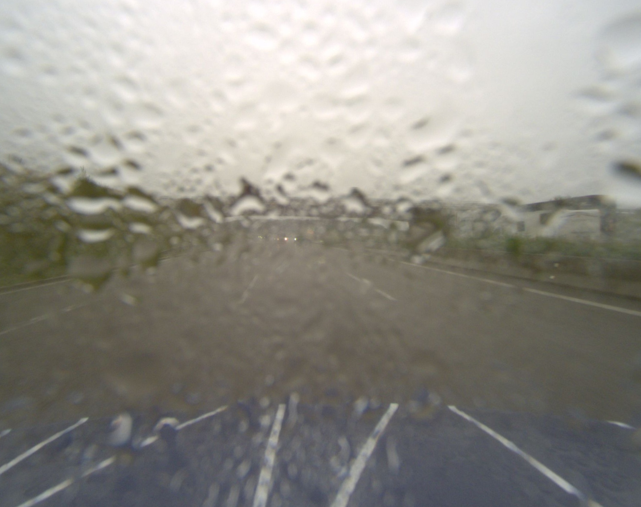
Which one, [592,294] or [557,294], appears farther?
[557,294]

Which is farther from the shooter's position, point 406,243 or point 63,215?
point 63,215

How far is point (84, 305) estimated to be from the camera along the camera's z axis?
26.5 feet

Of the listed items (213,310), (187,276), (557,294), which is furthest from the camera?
(187,276)

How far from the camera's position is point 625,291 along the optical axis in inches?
318

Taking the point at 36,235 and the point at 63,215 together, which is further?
the point at 63,215

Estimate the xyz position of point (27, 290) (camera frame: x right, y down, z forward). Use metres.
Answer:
(-10.32, 1.33, 10.54)

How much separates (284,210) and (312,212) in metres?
6.33

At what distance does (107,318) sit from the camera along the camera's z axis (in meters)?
6.71

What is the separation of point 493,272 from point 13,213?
26.4 metres

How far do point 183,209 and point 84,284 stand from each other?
60281mm

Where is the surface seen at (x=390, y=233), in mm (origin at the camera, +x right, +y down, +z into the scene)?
(5494, -1671, 27783)

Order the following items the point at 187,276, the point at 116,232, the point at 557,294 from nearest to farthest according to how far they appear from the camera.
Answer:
the point at 557,294, the point at 187,276, the point at 116,232

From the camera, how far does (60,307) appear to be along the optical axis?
7717 millimetres

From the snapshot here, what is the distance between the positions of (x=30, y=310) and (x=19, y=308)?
2.06 feet

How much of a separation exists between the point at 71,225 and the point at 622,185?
3632 cm

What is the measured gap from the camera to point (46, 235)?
19.6m

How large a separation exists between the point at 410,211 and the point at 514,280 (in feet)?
197

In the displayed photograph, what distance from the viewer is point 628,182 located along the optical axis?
2160 centimetres

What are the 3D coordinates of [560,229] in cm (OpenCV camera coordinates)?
(1280, -138, 1959)

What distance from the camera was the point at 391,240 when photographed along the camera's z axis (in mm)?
25117

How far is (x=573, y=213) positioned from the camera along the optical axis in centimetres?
1881

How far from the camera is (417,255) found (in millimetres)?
19371
